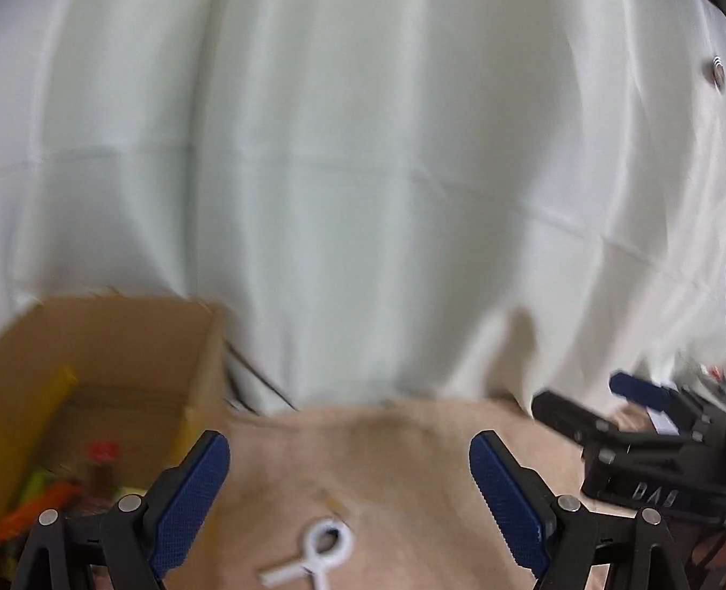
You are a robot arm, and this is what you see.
Check: the point at [272, 143] nearer than 5 inches to camera?
[1] Yes
[2] No

[2] No

Find the distance between the point at [544, 100] and the camera.
[1] 3.1 inches
[2] 5.2 inches
[3] 8.8 inches
[4] 14.7 inches

[3] 8.8 inches

quick check: the point at [300, 111] or the point at [383, 151] closer to cam?
[1] the point at [383, 151]
[2] the point at [300, 111]

[2] the point at [300, 111]

Who is nearer to the camera, the point at [457, 322] or the point at [503, 207]?
[1] the point at [457, 322]
[2] the point at [503, 207]

[2] the point at [503, 207]

Depth reading at the point at [311, 191]?
[1] 10.4 inches
[2] 18.7 inches
[3] 5.7 inches

[1] 10.4 inches

The point at [300, 111] is how far from the point at [544, 100]?
[1] 3.7 inches
[2] 8.2 inches
[3] 5.5 inches
[4] 2.5 inches

[2] 8.2 inches

How far is the point at [311, 191] located from the point at [503, 207]?
[1] 10.0 inches
[2] 6.6 inches
[3] 4.4 inches

[2] 6.6 inches

